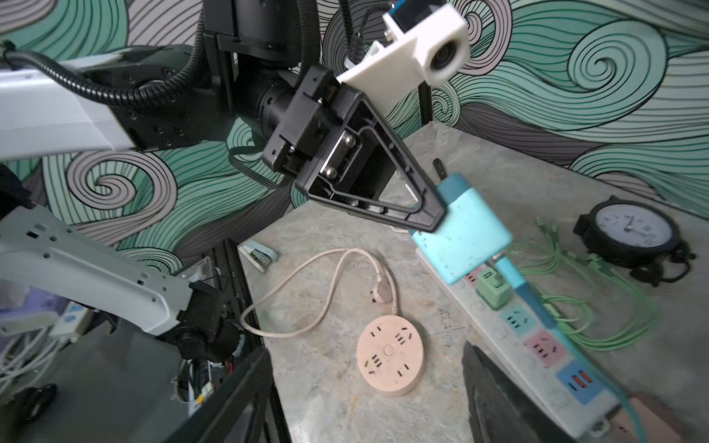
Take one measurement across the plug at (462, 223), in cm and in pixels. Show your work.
True size: about 3.9 cm
Opposite edges: (424, 254), (486, 204)
Size in the image = sqrt((486 - 424)^2 + (254 - 204)^2) = 80 px
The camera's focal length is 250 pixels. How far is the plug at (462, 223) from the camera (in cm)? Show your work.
Depth = focal length * true size / size in the image = 250 * 3.9 / 80 = 12.2 cm
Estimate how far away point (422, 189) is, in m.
0.133
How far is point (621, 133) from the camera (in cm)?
46.9
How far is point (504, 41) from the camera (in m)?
0.555
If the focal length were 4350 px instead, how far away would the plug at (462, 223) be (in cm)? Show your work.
Depth = focal length * true size / size in the image = 4350 * 3.9 / 80 = 212.1 cm
